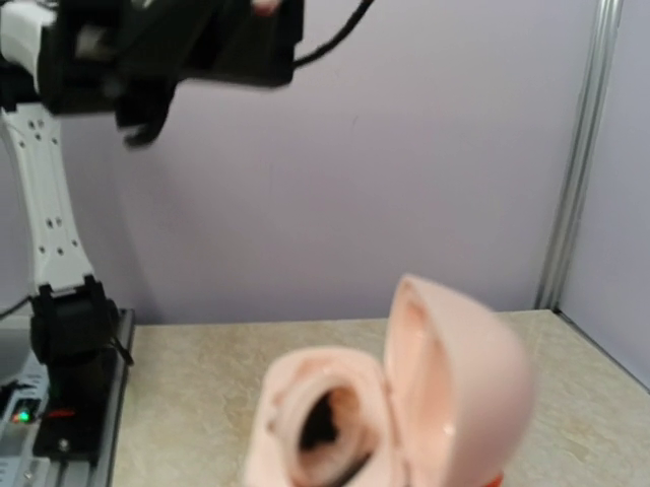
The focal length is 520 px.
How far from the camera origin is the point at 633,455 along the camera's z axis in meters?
0.535

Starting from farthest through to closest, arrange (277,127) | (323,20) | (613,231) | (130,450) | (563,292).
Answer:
1. (563,292)
2. (613,231)
3. (277,127)
4. (323,20)
5. (130,450)

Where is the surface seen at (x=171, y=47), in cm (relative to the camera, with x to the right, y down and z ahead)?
(-4.9, -6.5, 16.0)

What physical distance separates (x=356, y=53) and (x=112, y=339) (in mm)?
494

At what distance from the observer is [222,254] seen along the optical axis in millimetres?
770

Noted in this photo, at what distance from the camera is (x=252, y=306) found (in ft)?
2.663

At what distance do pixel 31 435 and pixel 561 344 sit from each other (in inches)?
29.39

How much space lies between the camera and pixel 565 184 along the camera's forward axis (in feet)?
2.819

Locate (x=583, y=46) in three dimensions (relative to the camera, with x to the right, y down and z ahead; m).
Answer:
(0.441, -0.331, 0.779)

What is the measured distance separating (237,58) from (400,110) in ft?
1.972

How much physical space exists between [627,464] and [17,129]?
75.2 centimetres

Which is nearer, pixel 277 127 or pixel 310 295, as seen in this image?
pixel 277 127

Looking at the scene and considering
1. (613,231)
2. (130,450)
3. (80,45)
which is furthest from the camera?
(613,231)

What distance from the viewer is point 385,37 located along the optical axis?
2.306 feet

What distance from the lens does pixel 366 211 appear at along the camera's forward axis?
0.796 m

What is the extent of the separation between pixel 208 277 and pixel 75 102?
50.4cm

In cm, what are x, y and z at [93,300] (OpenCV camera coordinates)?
(-22.5, 5.7, 48.9)

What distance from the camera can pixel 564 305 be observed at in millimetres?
914

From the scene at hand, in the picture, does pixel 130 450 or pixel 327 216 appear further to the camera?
pixel 327 216

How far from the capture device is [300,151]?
73.8 cm

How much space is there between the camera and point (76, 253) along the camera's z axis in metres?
0.488

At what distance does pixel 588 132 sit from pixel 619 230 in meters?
0.177

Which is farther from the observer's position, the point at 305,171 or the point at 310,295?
the point at 310,295
